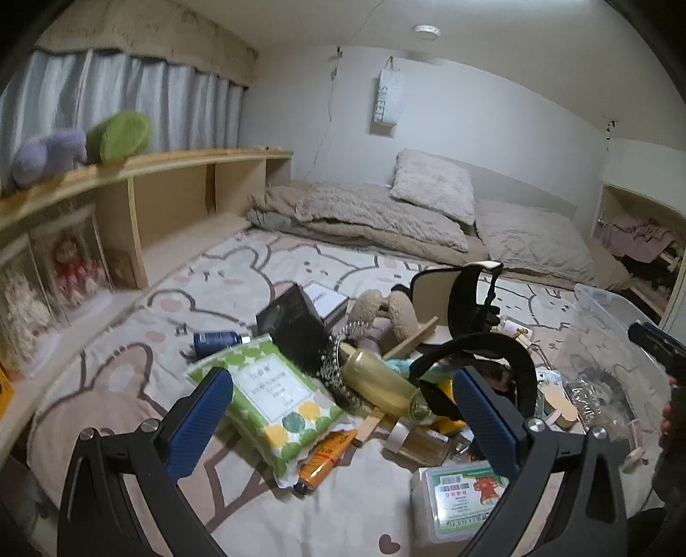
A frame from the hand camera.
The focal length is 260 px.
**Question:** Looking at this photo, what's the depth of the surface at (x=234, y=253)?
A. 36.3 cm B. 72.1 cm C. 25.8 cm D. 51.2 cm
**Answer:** B

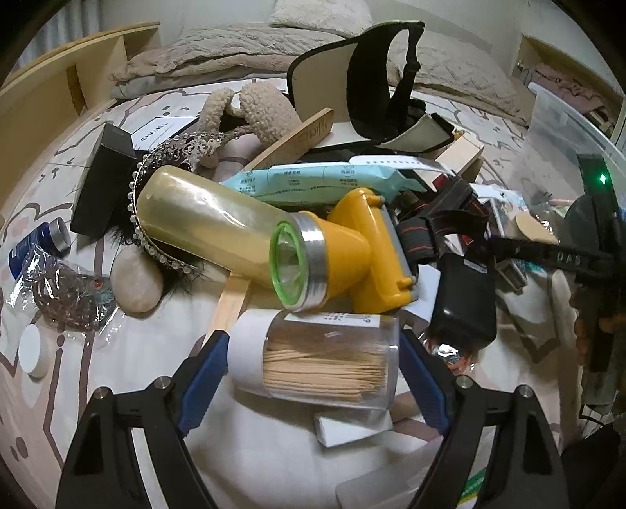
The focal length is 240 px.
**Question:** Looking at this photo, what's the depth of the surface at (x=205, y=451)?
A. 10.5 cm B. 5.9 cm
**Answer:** A

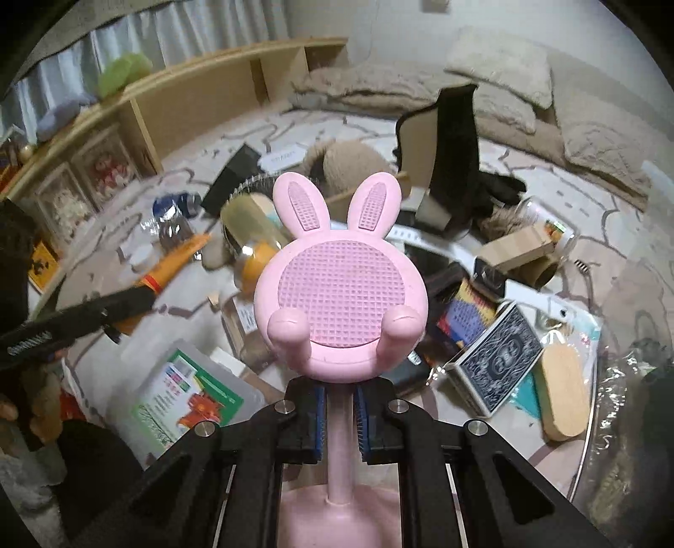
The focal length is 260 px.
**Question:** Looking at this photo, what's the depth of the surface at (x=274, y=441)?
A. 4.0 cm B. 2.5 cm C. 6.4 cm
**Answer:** C

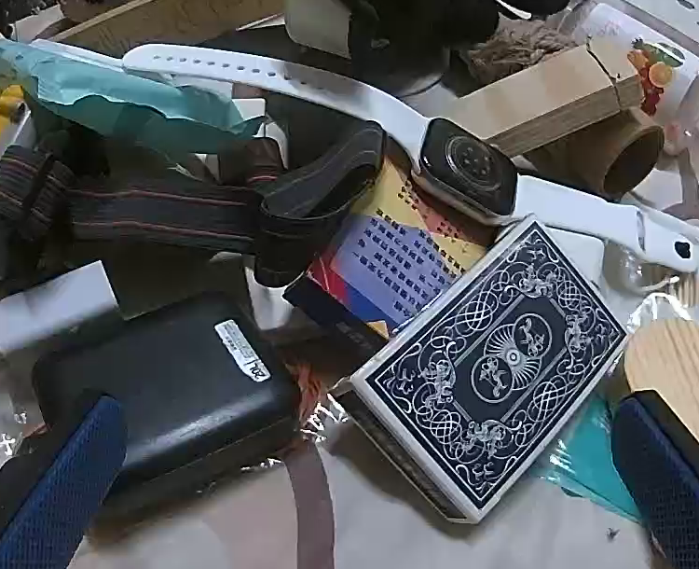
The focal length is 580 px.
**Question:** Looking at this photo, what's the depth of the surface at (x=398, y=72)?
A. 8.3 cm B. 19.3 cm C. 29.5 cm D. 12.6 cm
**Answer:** C

